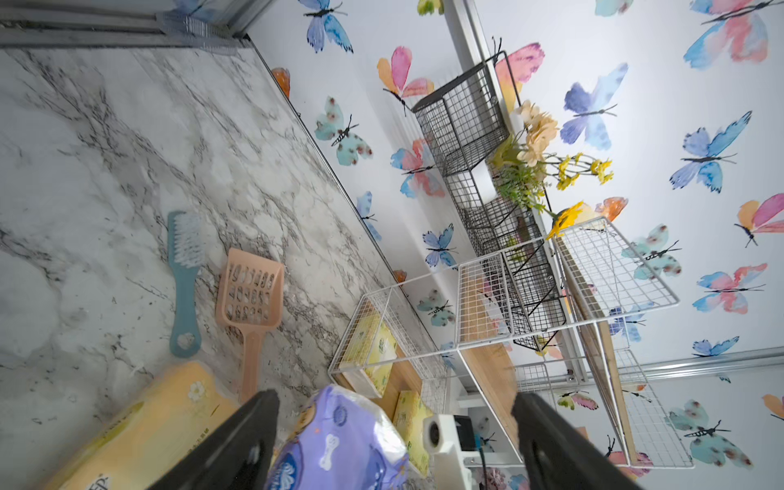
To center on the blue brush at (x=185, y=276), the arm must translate left.
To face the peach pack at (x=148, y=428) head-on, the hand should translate 21 cm left and 14 cm down.
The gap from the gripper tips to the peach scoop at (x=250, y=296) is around 36 cm.
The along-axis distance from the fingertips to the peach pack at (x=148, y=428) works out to 8 cm.
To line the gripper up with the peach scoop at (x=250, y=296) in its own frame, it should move 21 cm left and 14 cm down.
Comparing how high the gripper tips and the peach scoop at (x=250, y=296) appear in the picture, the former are lower.
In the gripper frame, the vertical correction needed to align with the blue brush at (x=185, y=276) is 9 cm down.
